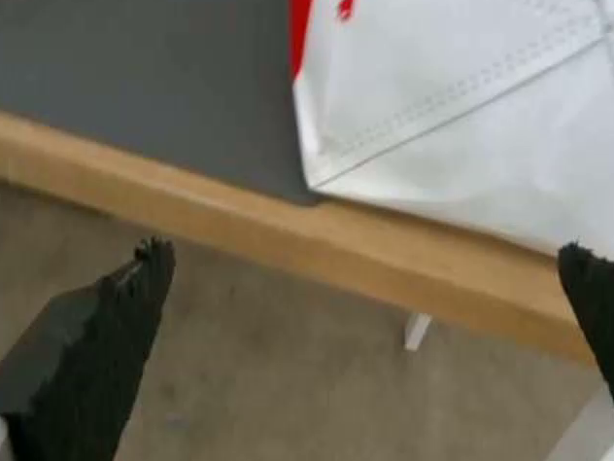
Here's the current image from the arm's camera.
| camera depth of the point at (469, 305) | 0.24 m |
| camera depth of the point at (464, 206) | 0.23 m |
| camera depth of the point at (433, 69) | 0.20 m |
